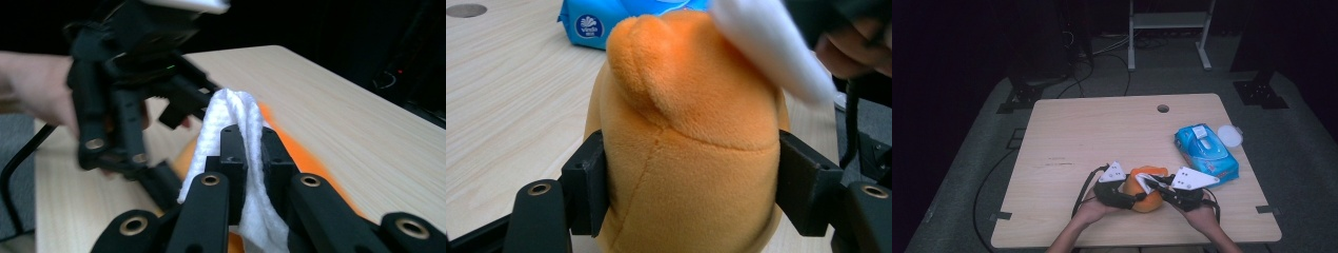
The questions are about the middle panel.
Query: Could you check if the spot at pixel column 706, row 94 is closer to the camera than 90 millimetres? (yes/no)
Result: Yes.
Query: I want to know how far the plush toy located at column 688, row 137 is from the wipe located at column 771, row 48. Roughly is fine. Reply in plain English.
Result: ~40 millimetres
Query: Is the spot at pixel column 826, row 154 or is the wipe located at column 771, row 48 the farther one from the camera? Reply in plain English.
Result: The more distant is the spot at pixel column 826, row 154.
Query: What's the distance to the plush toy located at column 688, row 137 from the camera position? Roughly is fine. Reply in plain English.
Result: The camera is 66 millimetres from the plush toy located at column 688, row 137.
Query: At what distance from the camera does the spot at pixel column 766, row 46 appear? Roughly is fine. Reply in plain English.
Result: Roughly 73 millimetres.
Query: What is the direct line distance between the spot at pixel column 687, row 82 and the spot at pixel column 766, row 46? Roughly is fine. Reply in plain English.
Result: Roughly 31 millimetres.
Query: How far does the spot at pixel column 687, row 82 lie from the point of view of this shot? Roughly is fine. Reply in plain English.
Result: It's about 64 millimetres away.
